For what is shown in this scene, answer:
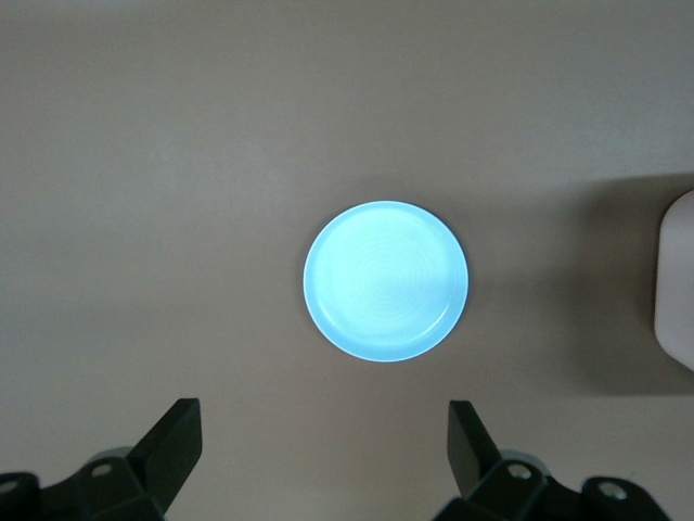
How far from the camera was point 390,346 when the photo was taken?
50.1cm

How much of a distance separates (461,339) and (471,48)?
0.326 metres

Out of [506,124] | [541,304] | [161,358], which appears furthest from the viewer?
[161,358]

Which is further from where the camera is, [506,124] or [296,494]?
[296,494]

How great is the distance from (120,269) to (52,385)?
18.8 centimetres

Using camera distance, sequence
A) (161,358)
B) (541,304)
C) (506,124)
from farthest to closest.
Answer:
(161,358) > (541,304) > (506,124)

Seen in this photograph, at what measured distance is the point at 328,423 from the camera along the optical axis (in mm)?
530

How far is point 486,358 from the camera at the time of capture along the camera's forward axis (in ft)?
1.655

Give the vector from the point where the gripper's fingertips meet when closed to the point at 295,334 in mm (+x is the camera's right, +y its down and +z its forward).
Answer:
(-57, 23, 349)

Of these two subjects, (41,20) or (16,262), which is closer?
(41,20)

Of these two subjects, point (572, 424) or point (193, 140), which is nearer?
point (193, 140)

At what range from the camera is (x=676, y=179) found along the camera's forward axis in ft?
1.505

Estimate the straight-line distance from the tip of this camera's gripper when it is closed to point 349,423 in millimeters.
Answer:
389

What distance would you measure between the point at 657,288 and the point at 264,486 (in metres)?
0.534

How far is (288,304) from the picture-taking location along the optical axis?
50.7 centimetres

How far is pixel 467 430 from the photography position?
128 mm

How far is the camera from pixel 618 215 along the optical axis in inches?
18.44

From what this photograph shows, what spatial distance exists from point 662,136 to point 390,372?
1.316 ft

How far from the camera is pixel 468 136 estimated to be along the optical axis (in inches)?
18.25

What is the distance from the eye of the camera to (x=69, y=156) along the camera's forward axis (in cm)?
49.2

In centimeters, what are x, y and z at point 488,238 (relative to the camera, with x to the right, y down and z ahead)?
(15.8, -3.1, 48.1)

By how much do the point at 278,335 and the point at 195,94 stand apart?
295 mm

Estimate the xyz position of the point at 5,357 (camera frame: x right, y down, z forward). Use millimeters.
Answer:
(-445, 120, 539)

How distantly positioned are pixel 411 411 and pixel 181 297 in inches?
12.45

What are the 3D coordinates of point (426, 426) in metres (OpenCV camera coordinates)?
(0.095, 0.201, 0.523)

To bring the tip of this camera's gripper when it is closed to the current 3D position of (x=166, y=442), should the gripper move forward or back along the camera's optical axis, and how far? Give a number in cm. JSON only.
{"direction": "back", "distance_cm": 4.2}

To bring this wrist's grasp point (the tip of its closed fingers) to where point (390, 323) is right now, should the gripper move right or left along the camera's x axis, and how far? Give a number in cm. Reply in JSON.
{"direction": "right", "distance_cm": 5.8}
